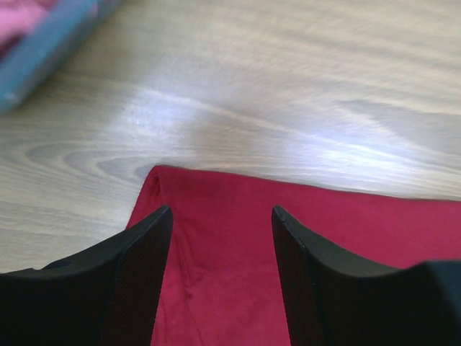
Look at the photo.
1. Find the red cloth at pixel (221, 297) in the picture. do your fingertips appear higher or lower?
higher
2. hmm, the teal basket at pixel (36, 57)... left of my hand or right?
left
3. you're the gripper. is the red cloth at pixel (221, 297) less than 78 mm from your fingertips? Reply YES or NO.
NO
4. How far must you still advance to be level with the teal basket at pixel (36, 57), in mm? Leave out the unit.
39
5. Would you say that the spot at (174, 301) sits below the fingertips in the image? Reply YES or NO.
YES
